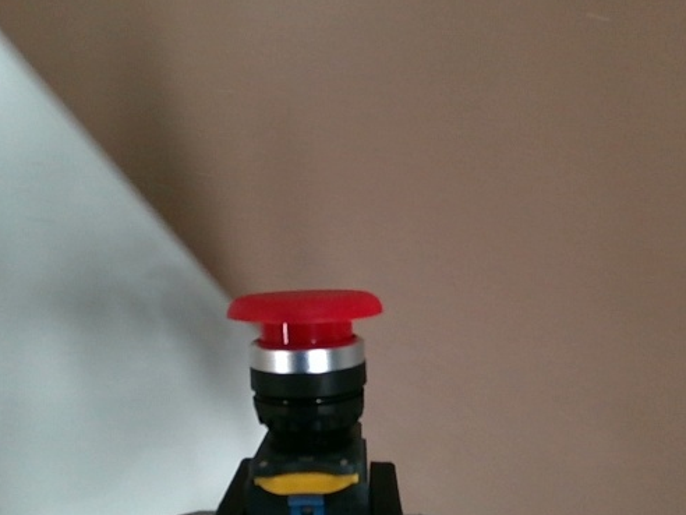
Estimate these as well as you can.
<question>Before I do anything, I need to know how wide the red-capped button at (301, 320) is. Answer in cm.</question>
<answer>1.5</answer>
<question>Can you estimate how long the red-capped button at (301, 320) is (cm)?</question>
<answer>3.1</answer>
